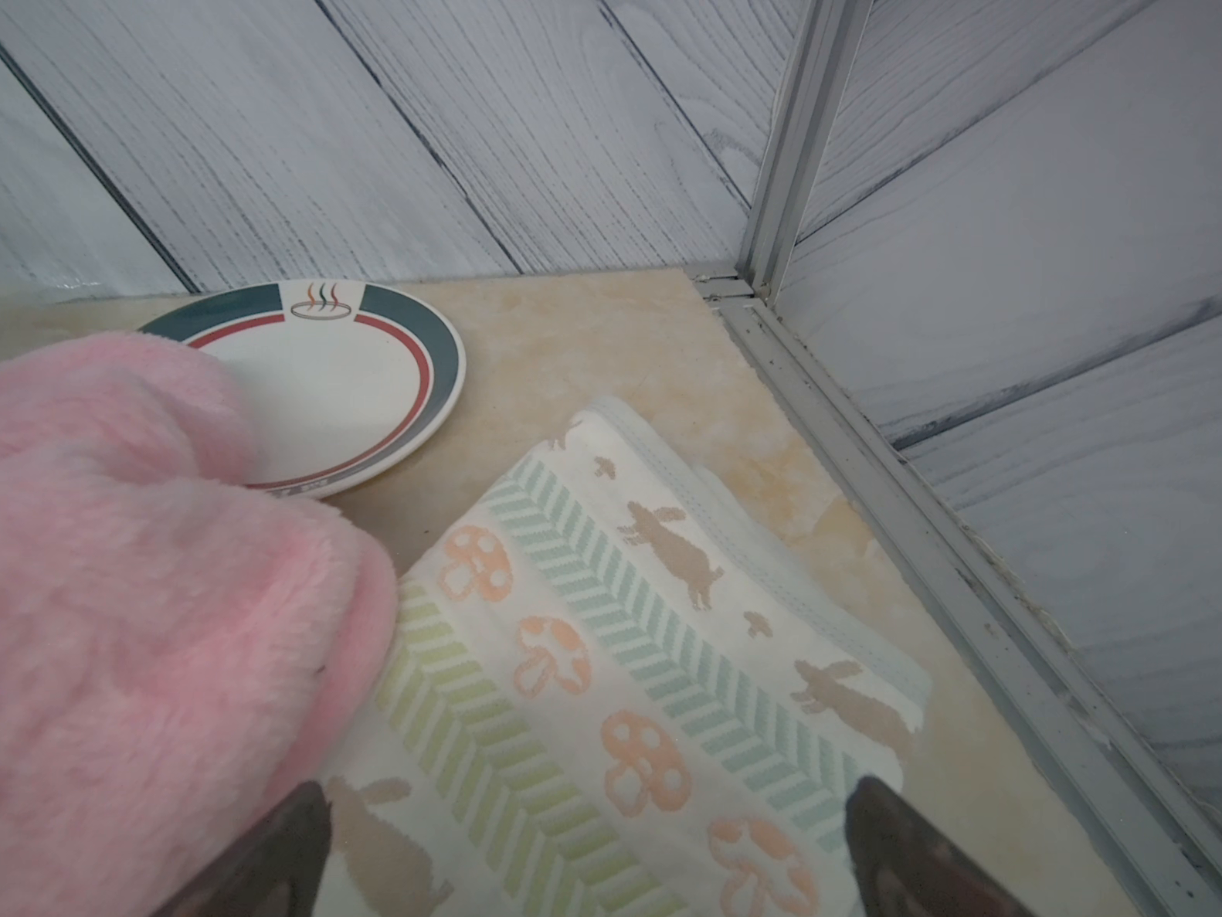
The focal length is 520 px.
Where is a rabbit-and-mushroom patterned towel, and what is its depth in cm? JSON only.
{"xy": [623, 725], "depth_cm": 14.7}
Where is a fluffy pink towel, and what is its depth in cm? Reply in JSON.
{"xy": [129, 626], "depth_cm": 10.2}
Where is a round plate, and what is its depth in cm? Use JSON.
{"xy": [345, 358], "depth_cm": 27.1}
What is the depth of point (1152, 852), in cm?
17.6
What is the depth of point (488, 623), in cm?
15.8
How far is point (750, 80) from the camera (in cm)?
34.7
